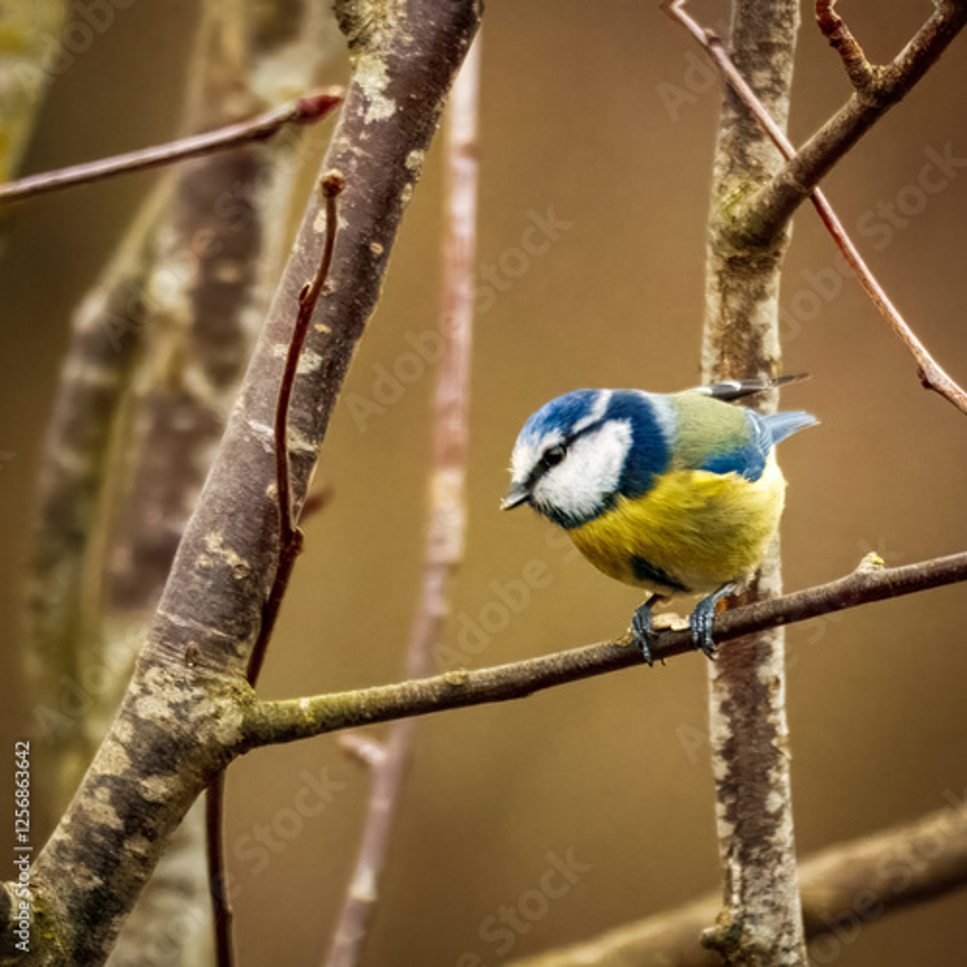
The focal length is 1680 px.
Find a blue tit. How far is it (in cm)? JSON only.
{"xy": [658, 486], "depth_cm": 46.5}
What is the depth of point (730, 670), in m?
0.45
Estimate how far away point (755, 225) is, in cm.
42.6
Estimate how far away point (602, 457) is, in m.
0.46
